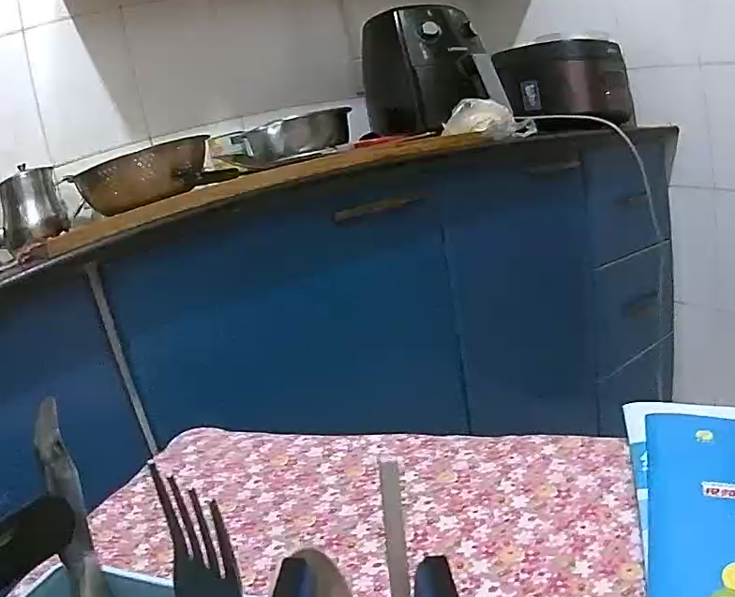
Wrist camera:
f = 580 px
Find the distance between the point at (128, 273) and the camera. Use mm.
566mm

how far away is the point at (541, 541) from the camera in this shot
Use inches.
11.3in

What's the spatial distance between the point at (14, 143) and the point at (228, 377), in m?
0.663m

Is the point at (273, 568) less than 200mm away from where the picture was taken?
no

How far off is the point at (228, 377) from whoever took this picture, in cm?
64.3cm

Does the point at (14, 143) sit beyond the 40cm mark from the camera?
yes

